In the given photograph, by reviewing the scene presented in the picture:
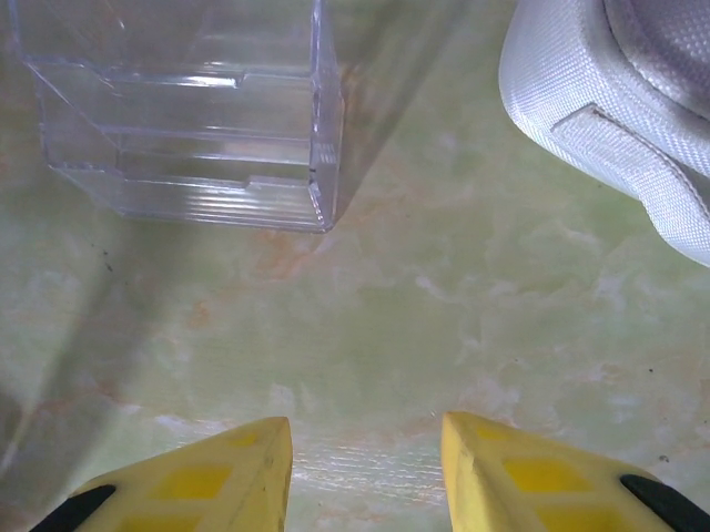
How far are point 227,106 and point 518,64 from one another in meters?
0.124

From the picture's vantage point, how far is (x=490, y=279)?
19.4cm

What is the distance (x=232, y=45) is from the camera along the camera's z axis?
7.62 inches

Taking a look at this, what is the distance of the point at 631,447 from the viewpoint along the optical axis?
0.640 ft

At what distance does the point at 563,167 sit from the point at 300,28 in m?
0.131

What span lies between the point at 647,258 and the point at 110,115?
9.95 inches

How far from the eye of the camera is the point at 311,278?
0.659ft

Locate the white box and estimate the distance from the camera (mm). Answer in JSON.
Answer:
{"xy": [599, 122], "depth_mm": 128}

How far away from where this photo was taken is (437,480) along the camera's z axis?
204mm

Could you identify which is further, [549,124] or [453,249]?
[453,249]

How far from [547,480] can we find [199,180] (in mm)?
184

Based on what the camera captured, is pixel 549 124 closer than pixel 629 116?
No

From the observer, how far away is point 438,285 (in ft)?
0.643

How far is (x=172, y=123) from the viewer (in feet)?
0.653

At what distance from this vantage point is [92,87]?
0.659 ft

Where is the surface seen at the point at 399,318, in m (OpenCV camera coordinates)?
(0.019, 0.024, 0.199)

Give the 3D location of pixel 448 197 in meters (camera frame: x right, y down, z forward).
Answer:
(0.040, -0.031, 0.192)

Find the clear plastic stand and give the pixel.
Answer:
(188, 122)

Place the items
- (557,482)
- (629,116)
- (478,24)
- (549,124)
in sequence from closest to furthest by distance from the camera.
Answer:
(557,482)
(629,116)
(549,124)
(478,24)
